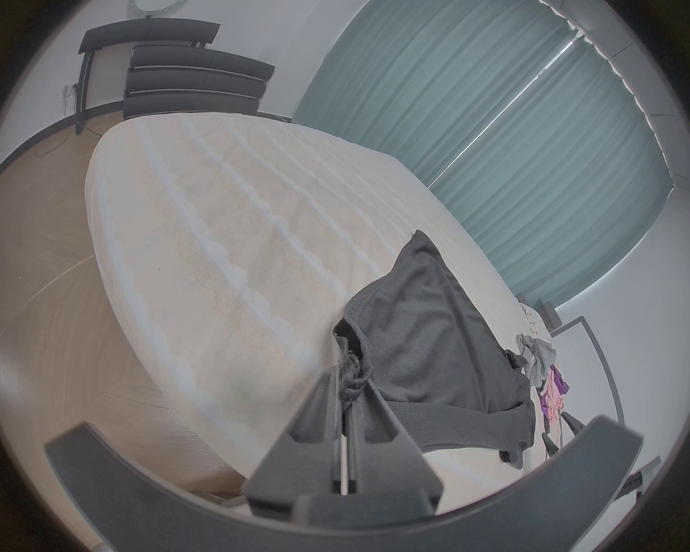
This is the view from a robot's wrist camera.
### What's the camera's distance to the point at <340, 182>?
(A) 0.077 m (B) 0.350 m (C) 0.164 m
(B) 0.350 m

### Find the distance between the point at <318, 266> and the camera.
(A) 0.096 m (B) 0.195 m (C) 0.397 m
(B) 0.195 m

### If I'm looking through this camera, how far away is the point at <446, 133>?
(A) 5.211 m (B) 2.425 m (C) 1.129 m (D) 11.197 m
(C) 1.129 m

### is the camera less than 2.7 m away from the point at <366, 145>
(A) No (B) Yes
(B) Yes

